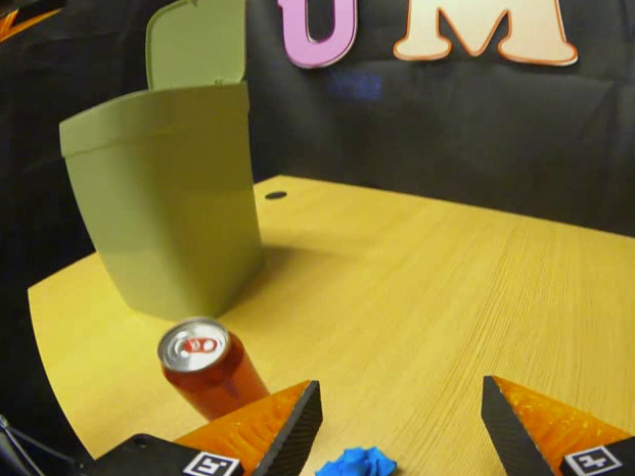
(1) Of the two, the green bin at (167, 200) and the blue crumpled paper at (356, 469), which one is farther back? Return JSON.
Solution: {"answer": "green bin"}
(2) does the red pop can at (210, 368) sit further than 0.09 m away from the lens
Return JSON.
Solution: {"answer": true}
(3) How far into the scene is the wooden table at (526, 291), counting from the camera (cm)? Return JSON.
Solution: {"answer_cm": 33.7}
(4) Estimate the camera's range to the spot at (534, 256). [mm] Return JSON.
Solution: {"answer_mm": 402}
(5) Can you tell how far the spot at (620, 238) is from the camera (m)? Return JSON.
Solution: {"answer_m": 0.399}
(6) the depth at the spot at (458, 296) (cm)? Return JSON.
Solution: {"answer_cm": 35.7}
